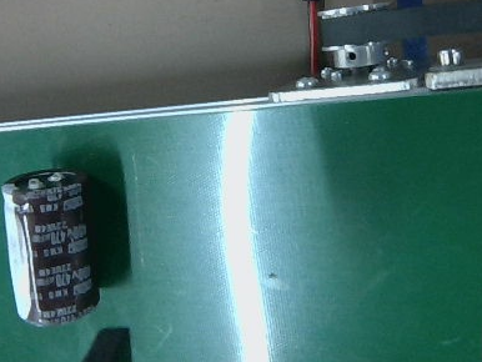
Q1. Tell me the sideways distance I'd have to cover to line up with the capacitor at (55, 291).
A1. That's 8.8 cm left.

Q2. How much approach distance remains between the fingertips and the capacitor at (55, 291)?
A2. The capacitor at (55, 291) is 5.5 cm ahead.

